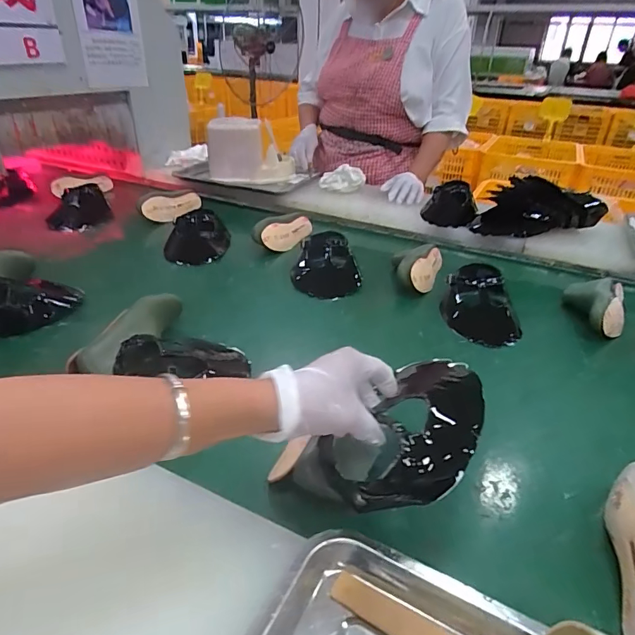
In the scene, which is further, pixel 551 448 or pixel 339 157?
pixel 339 157

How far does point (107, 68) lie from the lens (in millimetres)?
1309

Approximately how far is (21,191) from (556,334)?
1.416 m

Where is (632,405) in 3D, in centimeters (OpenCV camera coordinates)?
(43.0, 12.1, 61.2)

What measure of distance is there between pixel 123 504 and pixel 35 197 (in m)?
1.209

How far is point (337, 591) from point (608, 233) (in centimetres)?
97.1

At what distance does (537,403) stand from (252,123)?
1.014 m

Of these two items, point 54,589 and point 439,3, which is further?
point 439,3

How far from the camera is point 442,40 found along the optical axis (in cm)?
113.3

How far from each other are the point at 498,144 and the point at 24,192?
2.187m

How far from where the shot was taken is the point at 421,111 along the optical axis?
122.5 centimetres

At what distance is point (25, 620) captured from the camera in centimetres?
32.7

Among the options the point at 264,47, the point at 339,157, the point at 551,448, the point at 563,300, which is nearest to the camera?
the point at 551,448

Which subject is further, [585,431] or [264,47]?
[264,47]

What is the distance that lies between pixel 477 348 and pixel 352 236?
0.542 metres

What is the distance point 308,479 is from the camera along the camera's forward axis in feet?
1.517

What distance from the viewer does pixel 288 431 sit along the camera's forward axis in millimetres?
314

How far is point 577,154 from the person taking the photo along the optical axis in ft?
6.713

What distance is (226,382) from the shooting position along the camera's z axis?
0.312m

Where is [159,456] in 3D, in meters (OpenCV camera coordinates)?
(-0.103, 0.091, 0.292)

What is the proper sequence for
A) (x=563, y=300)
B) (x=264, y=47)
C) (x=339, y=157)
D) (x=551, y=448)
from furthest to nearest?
1. (x=264, y=47)
2. (x=339, y=157)
3. (x=563, y=300)
4. (x=551, y=448)

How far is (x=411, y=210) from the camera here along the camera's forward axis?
1.164m

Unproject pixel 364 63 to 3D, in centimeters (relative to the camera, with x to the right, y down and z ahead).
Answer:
(12.7, -68.3, 120.5)
